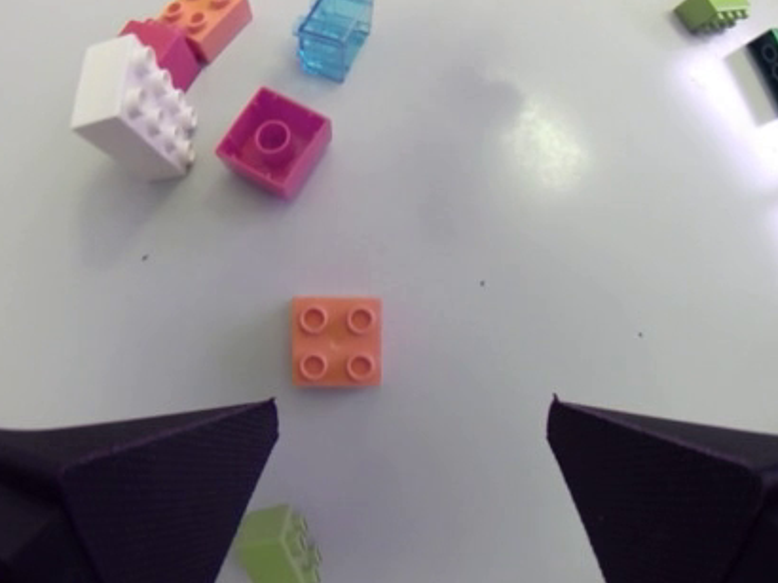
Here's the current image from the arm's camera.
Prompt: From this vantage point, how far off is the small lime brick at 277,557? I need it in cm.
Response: 13

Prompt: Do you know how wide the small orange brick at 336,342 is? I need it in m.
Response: 0.03

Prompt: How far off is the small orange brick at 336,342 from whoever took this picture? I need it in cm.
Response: 15

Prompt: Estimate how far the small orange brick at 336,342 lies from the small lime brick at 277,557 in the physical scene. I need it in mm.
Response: 81

